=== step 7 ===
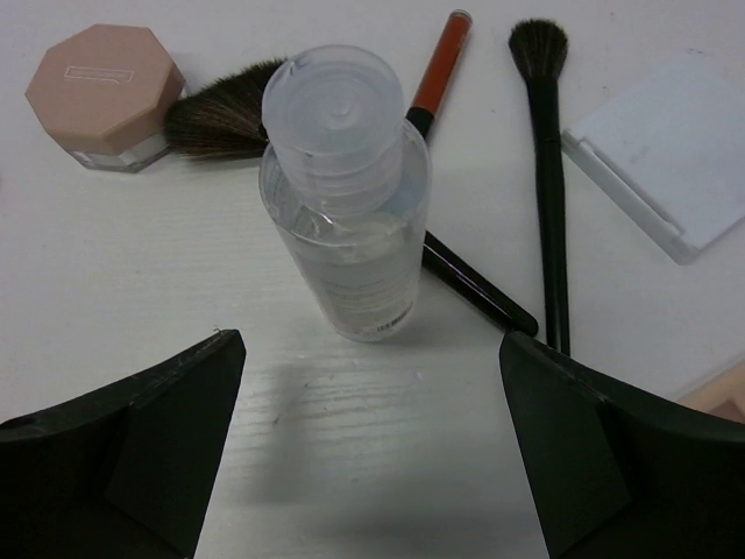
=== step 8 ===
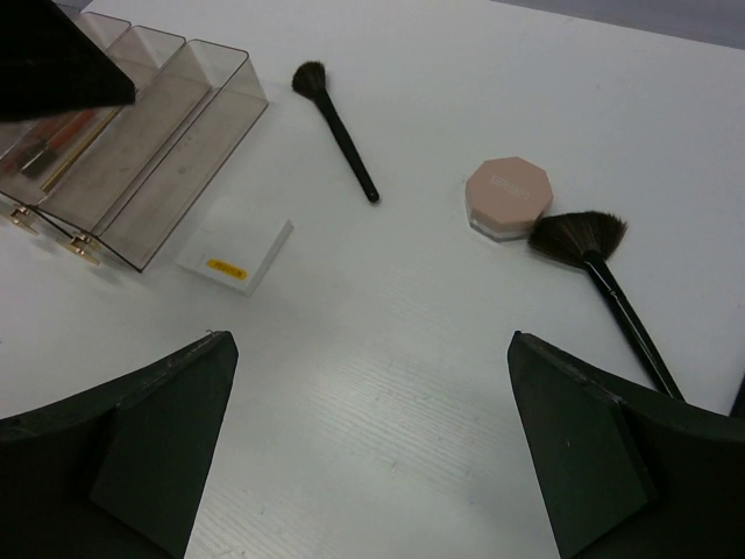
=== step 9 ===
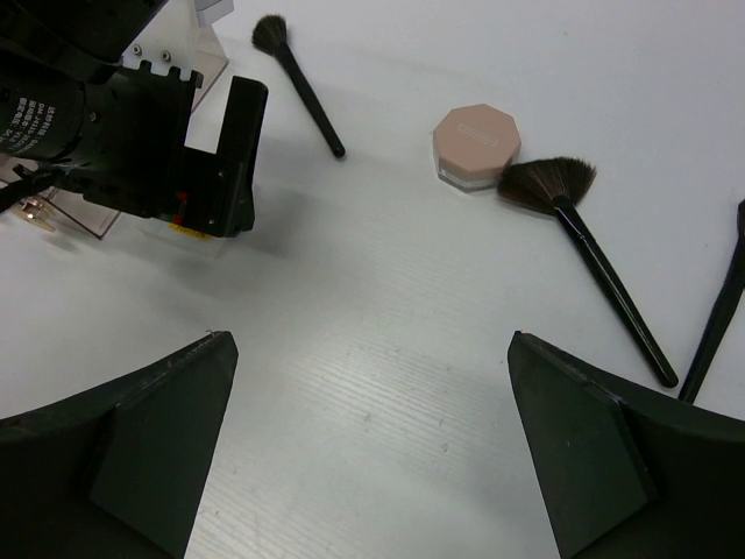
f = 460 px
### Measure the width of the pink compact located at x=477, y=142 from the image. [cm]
6.5

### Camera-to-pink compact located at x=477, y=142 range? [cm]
34.8

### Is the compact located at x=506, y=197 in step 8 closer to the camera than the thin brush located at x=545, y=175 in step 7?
No

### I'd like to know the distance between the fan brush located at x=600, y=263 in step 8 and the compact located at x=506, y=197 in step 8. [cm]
8.5

